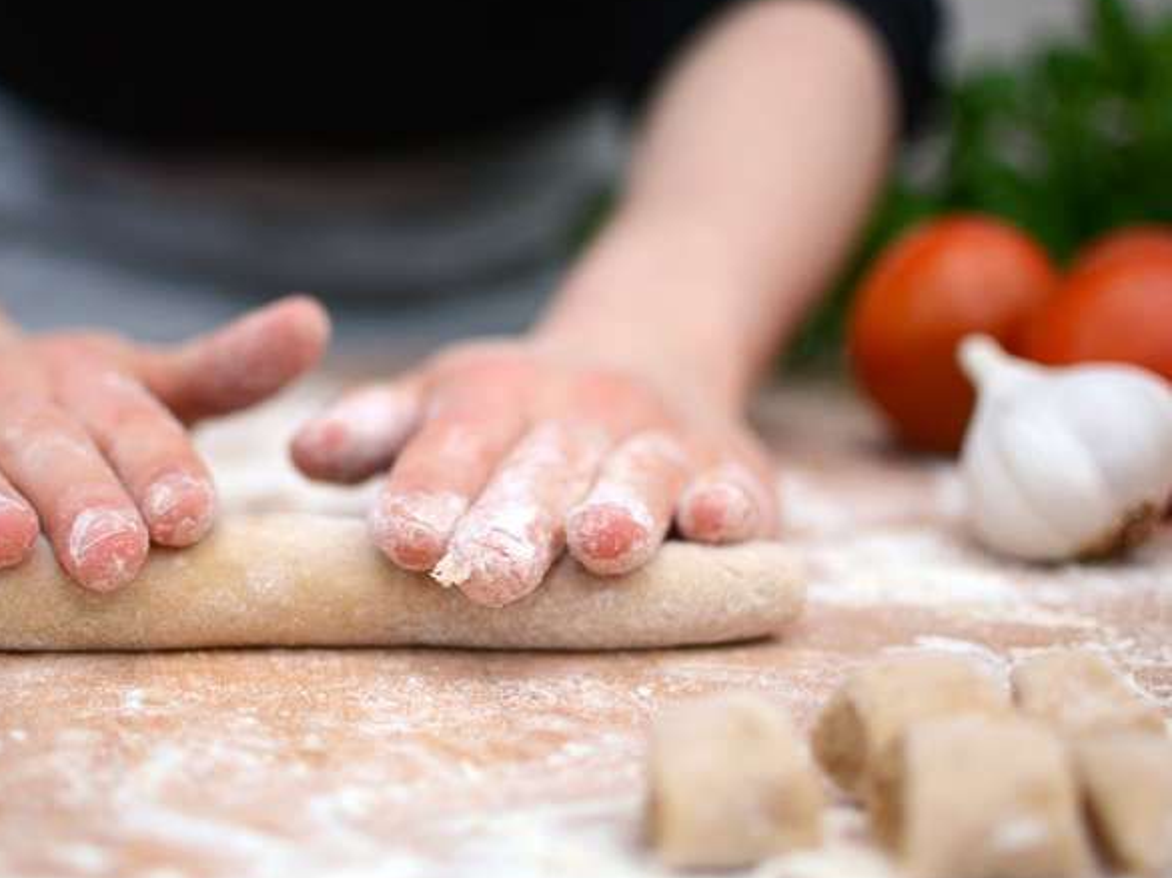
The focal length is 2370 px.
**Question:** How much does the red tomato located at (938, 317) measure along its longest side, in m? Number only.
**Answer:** 0.075

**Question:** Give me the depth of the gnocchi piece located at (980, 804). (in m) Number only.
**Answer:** 0.486

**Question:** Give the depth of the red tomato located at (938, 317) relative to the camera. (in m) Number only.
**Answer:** 0.781

